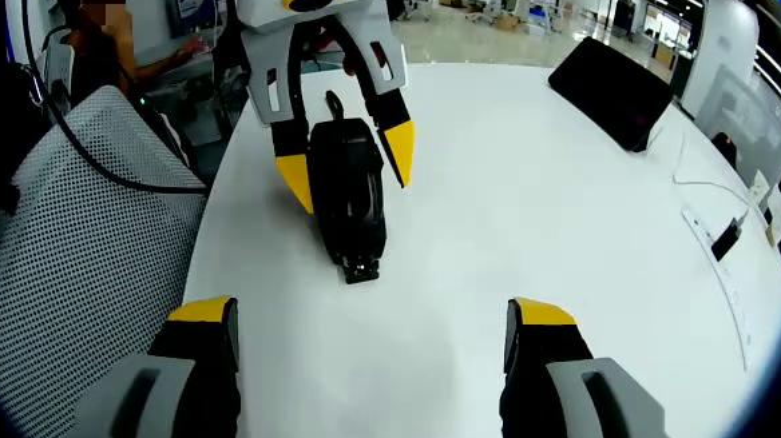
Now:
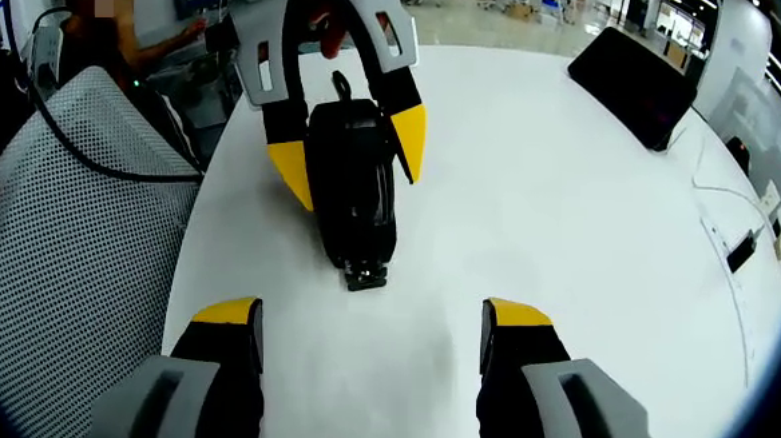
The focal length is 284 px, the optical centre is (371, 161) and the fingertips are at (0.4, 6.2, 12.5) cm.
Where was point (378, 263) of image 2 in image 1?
[371, 257]
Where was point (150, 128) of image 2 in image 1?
[161, 144]
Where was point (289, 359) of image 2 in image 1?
[292, 353]
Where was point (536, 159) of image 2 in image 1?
[517, 165]
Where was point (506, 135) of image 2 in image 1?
[489, 144]
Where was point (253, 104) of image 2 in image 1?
[263, 123]
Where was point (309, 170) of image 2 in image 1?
[310, 179]
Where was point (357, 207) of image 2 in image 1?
[352, 206]
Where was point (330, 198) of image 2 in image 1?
[328, 202]
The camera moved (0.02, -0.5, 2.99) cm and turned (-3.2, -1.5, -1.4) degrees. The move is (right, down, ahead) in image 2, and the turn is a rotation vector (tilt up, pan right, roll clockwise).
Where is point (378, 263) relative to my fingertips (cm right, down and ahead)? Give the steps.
In image 1: (371, 257)
Lens distortion: small
With the camera's turn undone = (371, 257) rotated by (3.2, 1.5, 1.4) degrees = (376, 240)
Disparity in y = 240 - 263 = -23 px
Pixels from centre = 240 - 161 = 79 px
Depth = (focal length * move down - pixels from centre * move ahead) / disparity = (284 * (-0.5) - 79 * 2.99) / (-23) = (-142 - 236.21) / (-23) = -378.21 / (-23) = 16.4 cm
Right of the camera: about 0.4 cm
Down from the camera: about 6.1 cm
Offset = (right, down, depth) - fingertips = (0.4, 6.1, 16.4) - (0.4, 6.2, 12.5) = (0.0, -0.1, 3.9) cm
If I closed now, would that point be between the fingertips? no
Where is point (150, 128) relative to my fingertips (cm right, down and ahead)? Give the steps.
In image 1: (161, 144)
Lens distortion: too large to triangulate
Depth by eye: about 21.0 cm
Right of the camera: about -21.1 cm
Down from the camera: about -3.2 cm
Offset = (right, down, depth) - fingertips = (-21.1, -3.2, 21.0) - (0.4, 6.2, 12.5) = (-21.5, -9.4, 8.5) cm
If I closed now, would that point be between the fingertips? no
